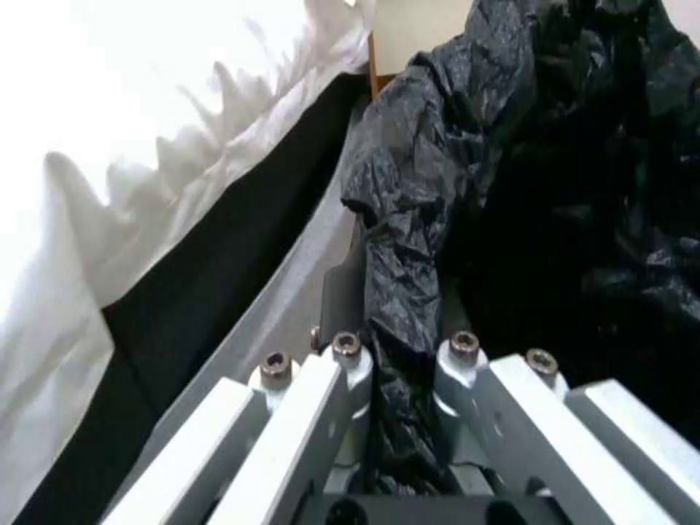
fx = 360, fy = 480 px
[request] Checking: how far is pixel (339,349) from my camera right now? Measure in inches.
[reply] That's 3.9 in.
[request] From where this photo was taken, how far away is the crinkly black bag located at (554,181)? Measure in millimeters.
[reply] 177 mm.
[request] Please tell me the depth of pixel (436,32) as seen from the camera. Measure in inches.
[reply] Roughly 29.4 in from the viewpoint.
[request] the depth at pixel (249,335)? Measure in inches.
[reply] Approximately 17.5 in.
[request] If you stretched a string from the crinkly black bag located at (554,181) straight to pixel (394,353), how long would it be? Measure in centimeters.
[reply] 12.7 cm or so.
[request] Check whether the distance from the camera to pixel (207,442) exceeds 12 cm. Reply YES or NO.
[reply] NO.
